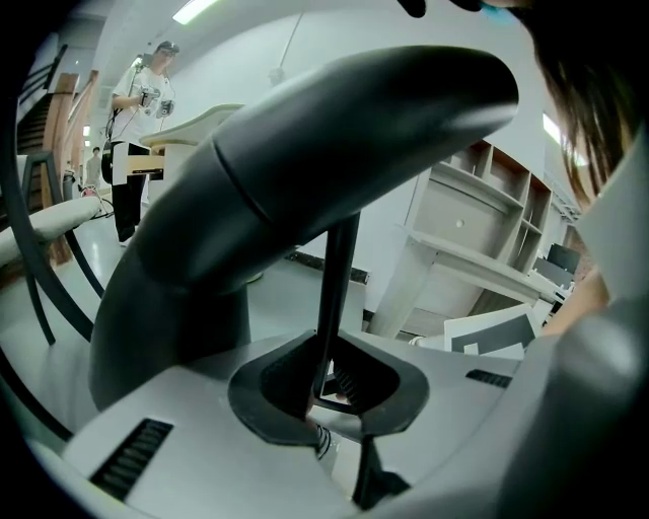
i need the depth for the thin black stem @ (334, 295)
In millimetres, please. 81 millimetres
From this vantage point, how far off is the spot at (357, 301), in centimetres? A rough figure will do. 82 centimetres
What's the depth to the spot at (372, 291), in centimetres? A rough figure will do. 98 centimetres
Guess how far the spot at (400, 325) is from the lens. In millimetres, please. 531 millimetres
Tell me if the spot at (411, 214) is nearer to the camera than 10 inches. No
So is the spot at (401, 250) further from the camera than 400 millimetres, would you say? Yes
